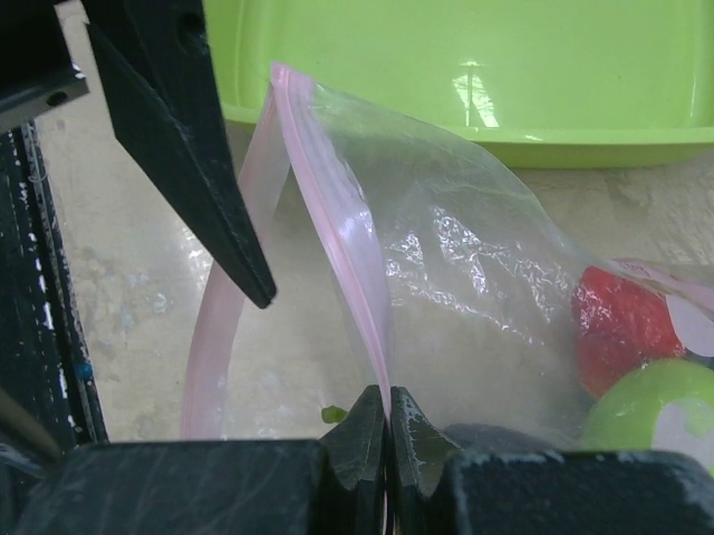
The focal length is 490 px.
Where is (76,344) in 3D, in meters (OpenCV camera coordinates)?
(-0.177, 0.049, 0.319)

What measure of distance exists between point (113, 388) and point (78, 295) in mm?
67

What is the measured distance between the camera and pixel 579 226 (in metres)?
0.294

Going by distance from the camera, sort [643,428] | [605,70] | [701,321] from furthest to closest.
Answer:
[605,70], [701,321], [643,428]

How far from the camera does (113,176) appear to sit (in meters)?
0.347

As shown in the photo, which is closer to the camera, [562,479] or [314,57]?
[562,479]

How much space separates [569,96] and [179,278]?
284 mm

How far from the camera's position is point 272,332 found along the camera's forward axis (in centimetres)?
30.5

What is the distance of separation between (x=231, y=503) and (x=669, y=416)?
179 mm

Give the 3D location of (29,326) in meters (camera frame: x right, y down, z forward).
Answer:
(-0.208, 0.037, 0.323)

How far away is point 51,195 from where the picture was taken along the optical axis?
1.147 feet

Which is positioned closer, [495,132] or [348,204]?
[348,204]

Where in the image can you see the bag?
(450,245)

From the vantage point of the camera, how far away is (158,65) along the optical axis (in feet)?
0.367

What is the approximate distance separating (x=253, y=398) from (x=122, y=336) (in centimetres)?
9.6

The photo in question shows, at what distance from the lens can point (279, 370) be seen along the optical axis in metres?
0.299

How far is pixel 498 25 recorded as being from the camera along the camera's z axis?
0.333 metres

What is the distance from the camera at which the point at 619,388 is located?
0.189m
